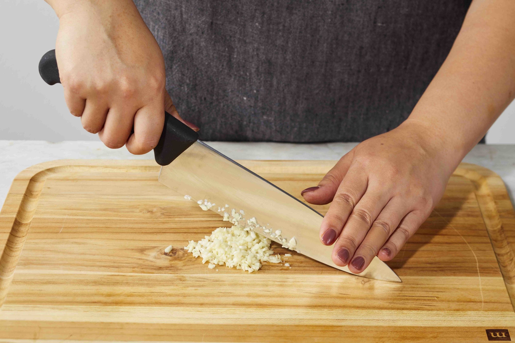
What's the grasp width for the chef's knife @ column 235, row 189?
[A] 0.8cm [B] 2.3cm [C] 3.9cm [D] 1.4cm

C

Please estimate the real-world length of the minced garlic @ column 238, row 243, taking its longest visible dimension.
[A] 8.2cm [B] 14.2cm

A

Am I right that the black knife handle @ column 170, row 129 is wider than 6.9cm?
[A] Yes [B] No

B

